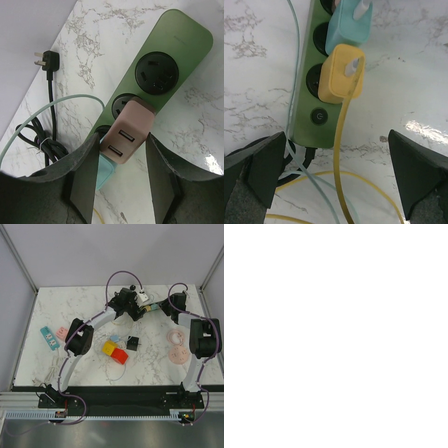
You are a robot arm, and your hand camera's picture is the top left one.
How far off is the loose black plug at 47,60 from whoever took this picture?
Answer: ~13 inches
Say how far the loose black plug at 47,60 is from the green power strip at 172,51.
Answer: ~10 inches
What is the true 3D distance from the pink plug at 128,135 to the spot at 199,26?
Answer: ~4 inches
